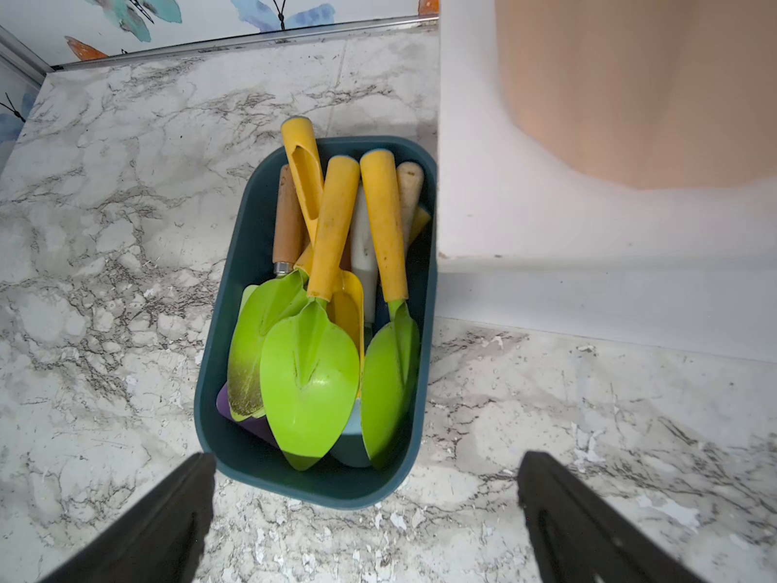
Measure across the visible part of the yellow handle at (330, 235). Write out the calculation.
Physical size: about 9.9 cm
Edges: (317, 298), (347, 156)
Size in the image = sqrt((347 - 317)^2 + (298 - 156)^2) = 145 px
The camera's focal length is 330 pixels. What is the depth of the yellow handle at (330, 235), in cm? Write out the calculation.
Depth = focal length * physical size / size in the image = 330 * 9.9 / 145 = 22.5 cm
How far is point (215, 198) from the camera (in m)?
0.37
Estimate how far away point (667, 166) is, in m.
0.11
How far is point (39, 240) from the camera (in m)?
0.42
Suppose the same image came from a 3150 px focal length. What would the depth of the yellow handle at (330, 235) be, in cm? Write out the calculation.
Depth = focal length * physical size / size in the image = 3150 * 9.9 / 145 = 215.1 cm
